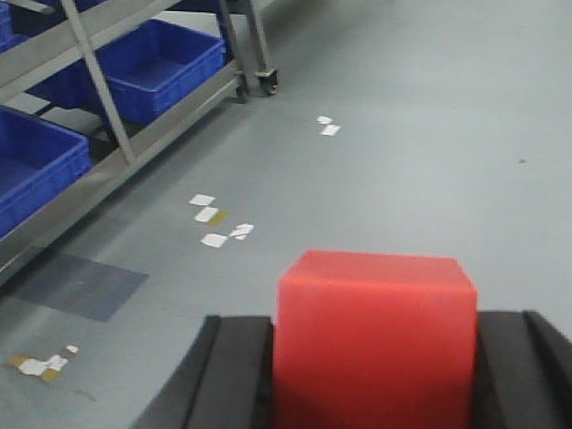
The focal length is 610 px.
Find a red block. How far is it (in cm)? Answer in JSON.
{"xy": [377, 330], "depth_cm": 10.6}
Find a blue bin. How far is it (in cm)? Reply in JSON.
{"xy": [29, 157], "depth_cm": 180.0}
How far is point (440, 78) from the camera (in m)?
2.215
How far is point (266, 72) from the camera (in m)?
2.259
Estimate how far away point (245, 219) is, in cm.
171.8
